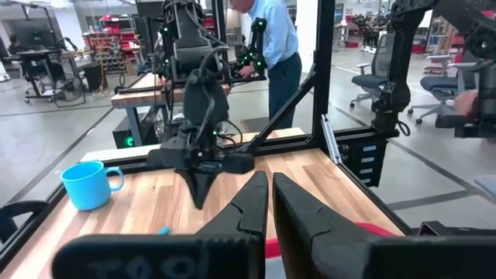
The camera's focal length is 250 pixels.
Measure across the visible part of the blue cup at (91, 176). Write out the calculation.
Actual size: about 11.0 cm
Endpoints: (85, 162), (104, 203)
Apparent size = sqrt((104 - 85)^2 + (203 - 162)^2) = 45 px
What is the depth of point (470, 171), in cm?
206.4
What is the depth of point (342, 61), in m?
4.878
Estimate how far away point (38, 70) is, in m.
4.728
